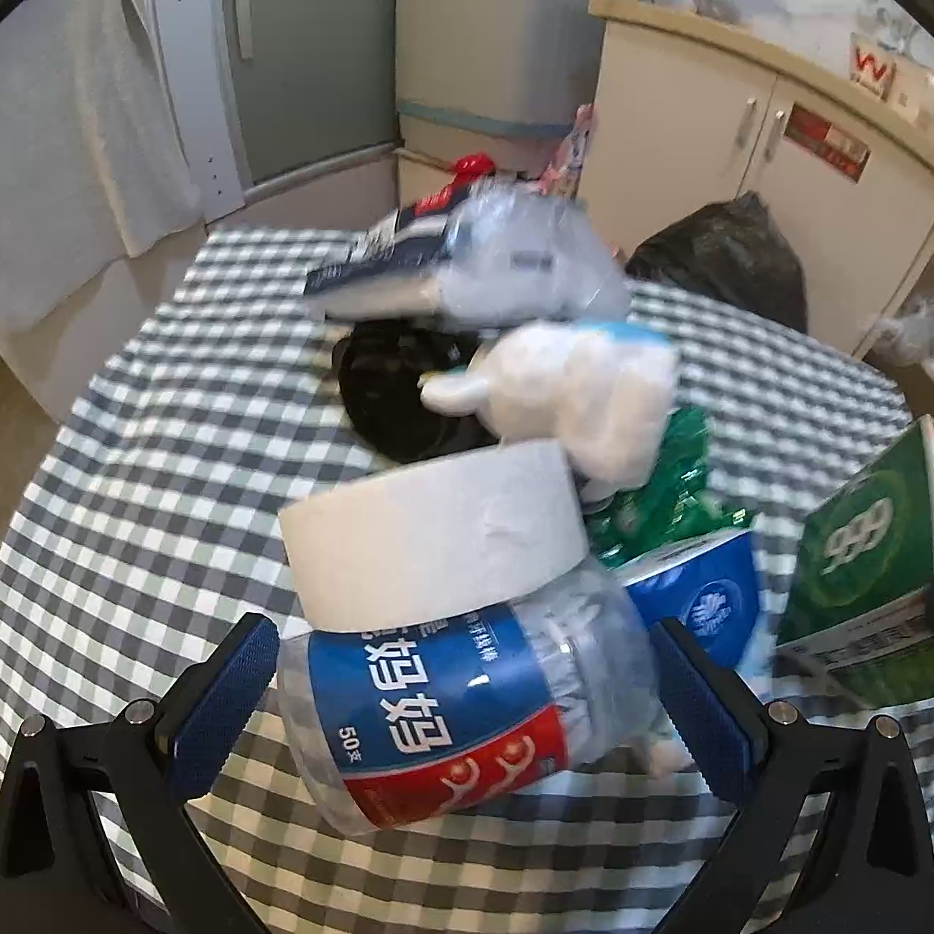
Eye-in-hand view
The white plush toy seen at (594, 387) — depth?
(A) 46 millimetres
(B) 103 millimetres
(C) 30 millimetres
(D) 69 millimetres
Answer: B
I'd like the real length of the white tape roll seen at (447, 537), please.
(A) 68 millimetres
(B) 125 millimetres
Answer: A
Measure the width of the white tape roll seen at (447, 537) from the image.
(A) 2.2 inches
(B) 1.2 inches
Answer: B
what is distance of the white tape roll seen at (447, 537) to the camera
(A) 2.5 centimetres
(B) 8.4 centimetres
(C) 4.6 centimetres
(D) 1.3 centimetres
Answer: B
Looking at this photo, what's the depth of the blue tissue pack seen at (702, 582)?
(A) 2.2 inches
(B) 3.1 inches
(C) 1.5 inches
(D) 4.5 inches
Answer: D
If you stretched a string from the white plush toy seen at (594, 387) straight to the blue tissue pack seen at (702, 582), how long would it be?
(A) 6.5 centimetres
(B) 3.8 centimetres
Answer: A
